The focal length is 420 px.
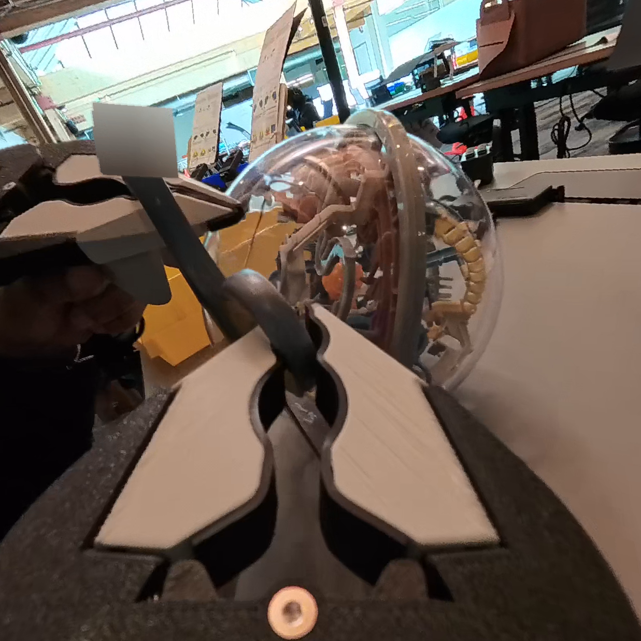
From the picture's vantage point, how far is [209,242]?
0.750 ft

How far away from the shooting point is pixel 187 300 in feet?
1.661

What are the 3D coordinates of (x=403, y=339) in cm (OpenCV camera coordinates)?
(3.5, 0.9, 17.7)

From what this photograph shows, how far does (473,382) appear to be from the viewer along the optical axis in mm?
317

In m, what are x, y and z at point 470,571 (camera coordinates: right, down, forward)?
(0.022, 0.037, 0.059)

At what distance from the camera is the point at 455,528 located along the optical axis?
0.065m

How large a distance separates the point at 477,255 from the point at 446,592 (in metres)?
0.174

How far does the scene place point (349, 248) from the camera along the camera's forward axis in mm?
197

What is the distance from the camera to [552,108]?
4919 mm

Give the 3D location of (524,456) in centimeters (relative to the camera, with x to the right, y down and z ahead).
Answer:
(12.0, 8.2, 24.6)

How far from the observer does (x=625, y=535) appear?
191 mm

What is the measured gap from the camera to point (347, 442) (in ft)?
0.264

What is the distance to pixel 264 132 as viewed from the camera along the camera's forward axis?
4.761ft
